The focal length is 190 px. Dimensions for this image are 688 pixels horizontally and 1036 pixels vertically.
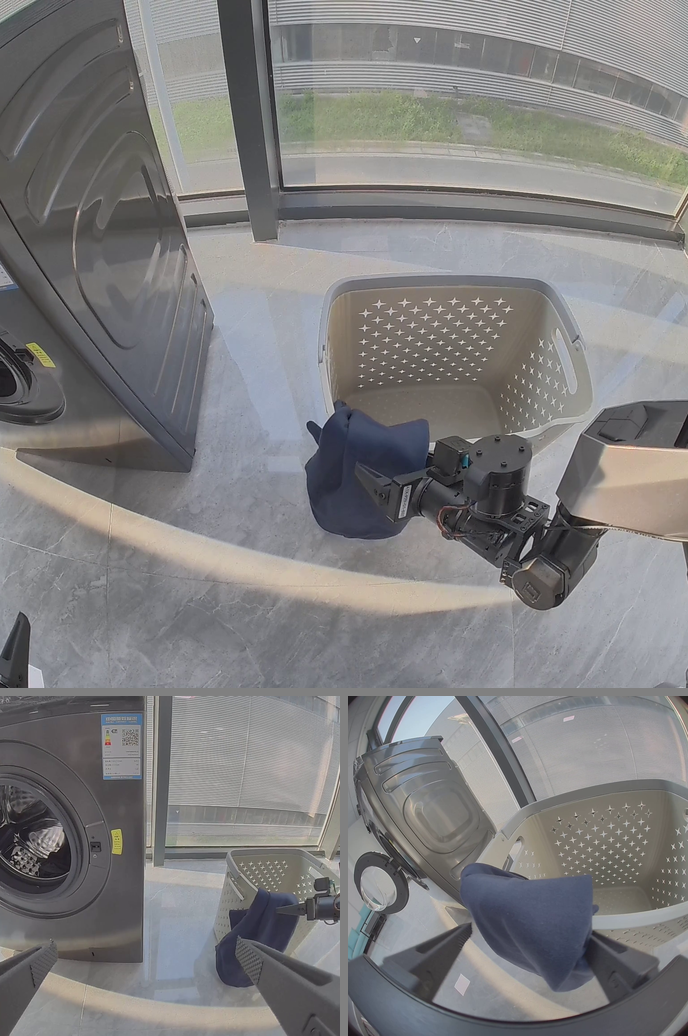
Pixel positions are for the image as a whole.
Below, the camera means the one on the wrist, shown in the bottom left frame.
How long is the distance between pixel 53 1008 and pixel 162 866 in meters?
0.90

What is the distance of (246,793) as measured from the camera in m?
1.18

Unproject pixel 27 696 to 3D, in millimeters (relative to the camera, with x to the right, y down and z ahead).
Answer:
(-223, -273, 182)

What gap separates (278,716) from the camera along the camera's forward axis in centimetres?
91.7

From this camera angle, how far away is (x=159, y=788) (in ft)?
3.03

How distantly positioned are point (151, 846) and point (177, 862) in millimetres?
194

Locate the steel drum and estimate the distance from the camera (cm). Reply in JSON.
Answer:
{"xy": [25, 838], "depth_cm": 62.2}

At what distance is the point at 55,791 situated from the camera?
0.980ft

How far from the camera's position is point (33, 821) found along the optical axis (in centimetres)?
59.4

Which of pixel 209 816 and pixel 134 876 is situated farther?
pixel 209 816

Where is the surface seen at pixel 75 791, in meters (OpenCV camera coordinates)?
(-0.170, -0.134, 0.304)

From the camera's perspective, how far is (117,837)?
35.7cm

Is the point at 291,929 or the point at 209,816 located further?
the point at 209,816

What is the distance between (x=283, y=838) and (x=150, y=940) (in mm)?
1322

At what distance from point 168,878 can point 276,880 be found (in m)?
0.55

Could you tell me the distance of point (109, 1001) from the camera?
20.29 inches

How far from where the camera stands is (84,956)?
1.909 feet

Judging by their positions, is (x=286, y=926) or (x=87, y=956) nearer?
(x=286, y=926)
